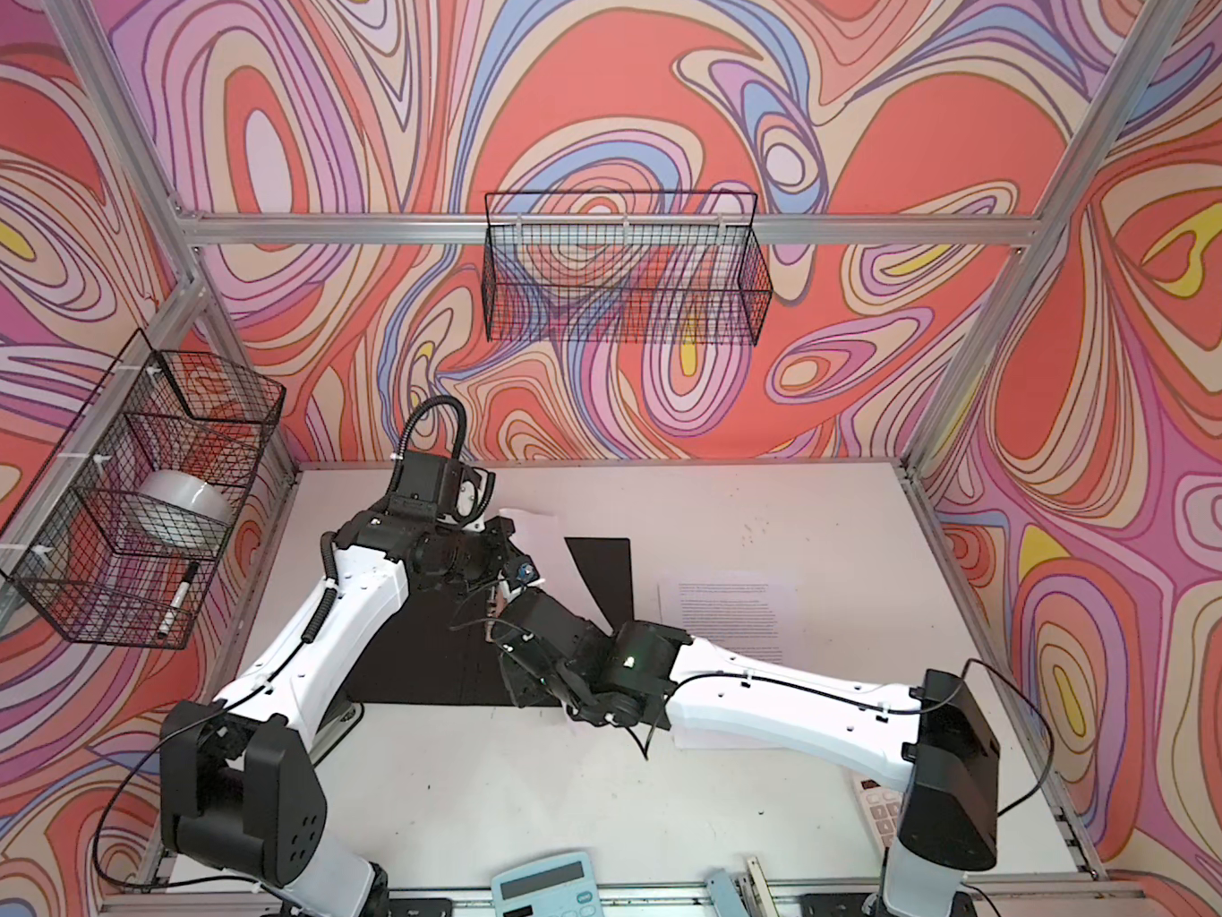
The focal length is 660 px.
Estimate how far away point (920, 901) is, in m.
0.606
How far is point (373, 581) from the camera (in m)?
0.550
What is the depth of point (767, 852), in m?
0.814
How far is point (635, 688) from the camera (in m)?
0.537
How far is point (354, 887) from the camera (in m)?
0.623
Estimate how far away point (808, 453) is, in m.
1.280
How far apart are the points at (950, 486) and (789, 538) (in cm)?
32.8
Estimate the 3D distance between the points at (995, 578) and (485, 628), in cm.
81.8
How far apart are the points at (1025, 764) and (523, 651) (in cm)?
75.5
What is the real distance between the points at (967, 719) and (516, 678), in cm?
40.0
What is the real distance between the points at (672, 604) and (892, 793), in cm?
38.6
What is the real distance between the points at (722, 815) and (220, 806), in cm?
60.9
